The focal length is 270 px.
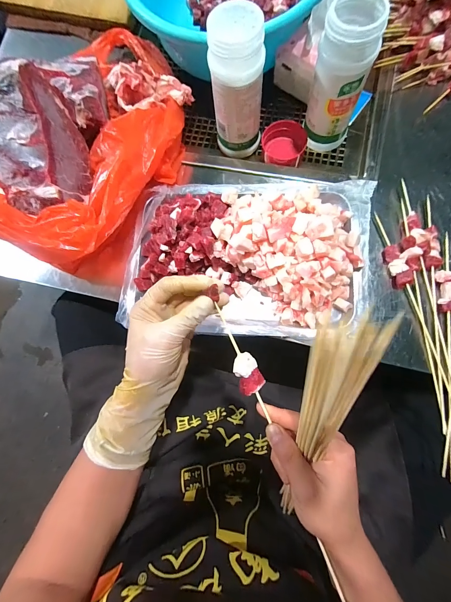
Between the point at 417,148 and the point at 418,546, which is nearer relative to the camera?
the point at 418,546

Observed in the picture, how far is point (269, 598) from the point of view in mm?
236

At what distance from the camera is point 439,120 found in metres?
0.389

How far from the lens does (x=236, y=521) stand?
314 millimetres

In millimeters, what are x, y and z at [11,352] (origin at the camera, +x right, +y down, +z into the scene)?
(-763, 183, 964)

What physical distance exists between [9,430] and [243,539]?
98.1 centimetres

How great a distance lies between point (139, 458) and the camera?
26.5 cm

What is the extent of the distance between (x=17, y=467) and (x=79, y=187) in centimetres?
99.5

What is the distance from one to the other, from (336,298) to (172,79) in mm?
379

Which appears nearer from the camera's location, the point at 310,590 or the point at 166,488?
the point at 310,590

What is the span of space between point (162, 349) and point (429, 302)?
1.097ft

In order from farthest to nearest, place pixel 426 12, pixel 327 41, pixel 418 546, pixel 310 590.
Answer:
pixel 426 12, pixel 418 546, pixel 327 41, pixel 310 590

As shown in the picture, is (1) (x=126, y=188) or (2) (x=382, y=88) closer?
(1) (x=126, y=188)

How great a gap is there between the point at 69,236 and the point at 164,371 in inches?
7.39

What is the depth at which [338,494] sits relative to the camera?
0.713ft

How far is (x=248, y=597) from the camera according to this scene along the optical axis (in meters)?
0.236

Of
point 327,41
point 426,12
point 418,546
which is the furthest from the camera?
point 426,12

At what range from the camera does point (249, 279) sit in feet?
1.182

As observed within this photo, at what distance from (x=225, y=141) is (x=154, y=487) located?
1.565 ft

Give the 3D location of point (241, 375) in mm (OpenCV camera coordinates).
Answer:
(14, 68, 247)

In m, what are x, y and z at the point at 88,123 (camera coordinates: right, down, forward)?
(-0.182, -0.235, 0.359)

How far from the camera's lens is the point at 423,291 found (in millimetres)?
346

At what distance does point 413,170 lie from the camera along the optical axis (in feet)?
1.236
